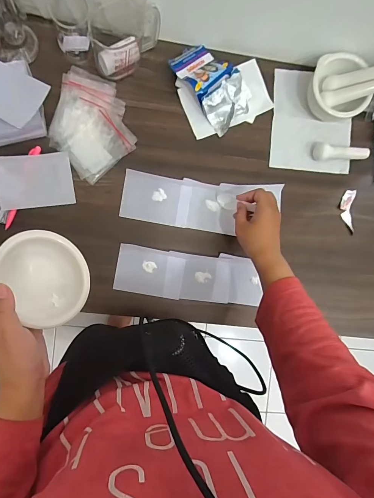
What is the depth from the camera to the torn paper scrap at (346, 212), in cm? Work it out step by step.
Edge pixels: (354, 190), (350, 234)
Actual span across the line of sight ≈ 7.7 cm
Apparent span = √((354 − 350)² + (234 − 190)²) = 44 px
Focal length ≈ 300 px
Depth = focal length × actual span / apparent span = 300 × 7.7 / 44 = 52.5 cm
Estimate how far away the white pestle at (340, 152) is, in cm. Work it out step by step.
Edge pixels: (311, 152), (370, 152)
Actual span across the line of sight ≈ 9.9 cm
Apparent span = 370 − 311 = 59 px
Depth = focal length × actual span / apparent span = 300 × 9.9 / 59 = 50.3 cm
